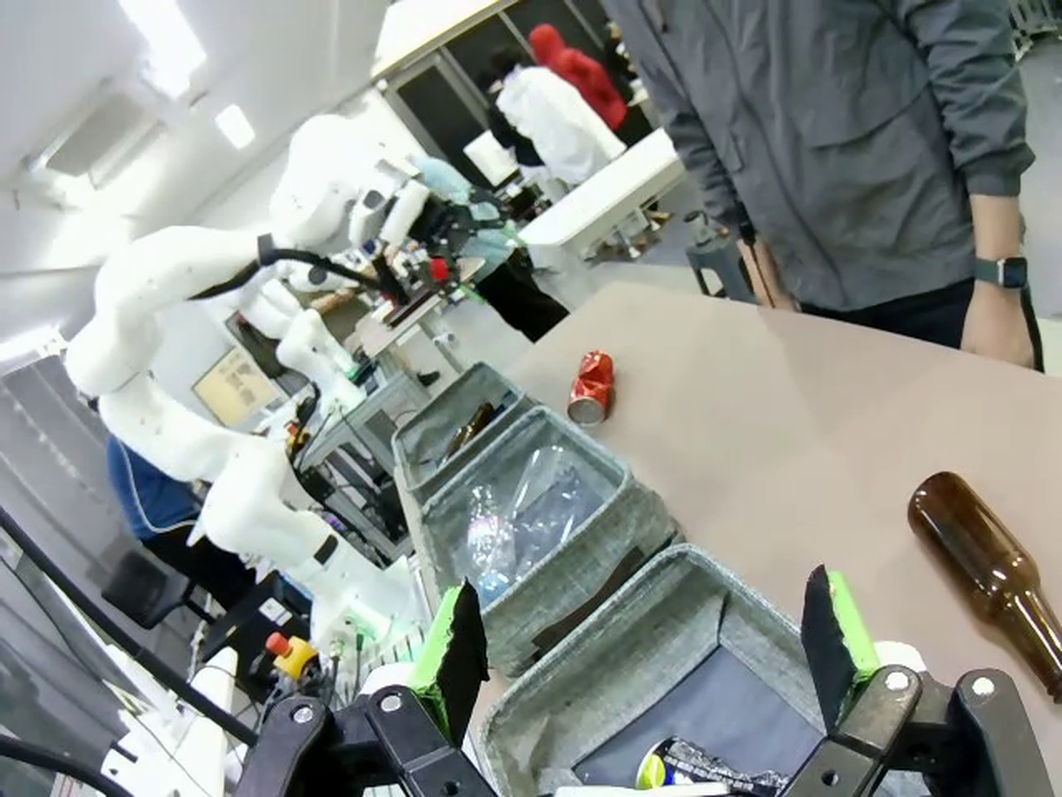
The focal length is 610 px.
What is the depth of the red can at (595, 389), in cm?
83.7
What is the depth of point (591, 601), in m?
0.521
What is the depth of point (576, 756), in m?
0.422
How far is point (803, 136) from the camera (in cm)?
52.0
